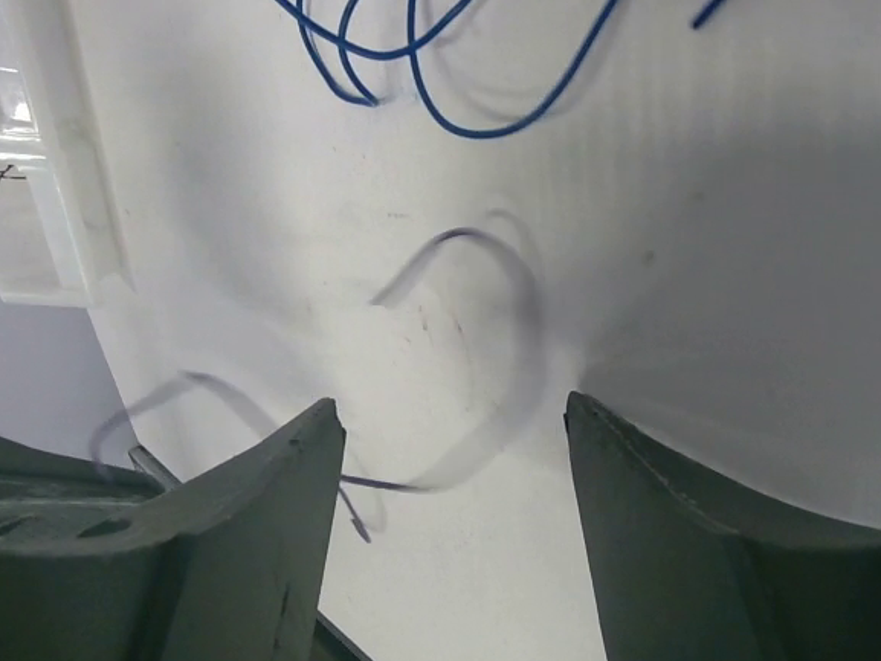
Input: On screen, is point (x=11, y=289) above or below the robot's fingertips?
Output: Above
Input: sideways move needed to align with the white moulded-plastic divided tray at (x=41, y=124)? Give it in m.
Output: Left by 0.248 metres
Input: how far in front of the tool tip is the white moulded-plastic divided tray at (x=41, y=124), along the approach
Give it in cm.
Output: About 23.9 centimetres
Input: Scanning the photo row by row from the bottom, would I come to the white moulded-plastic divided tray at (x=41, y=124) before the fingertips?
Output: No
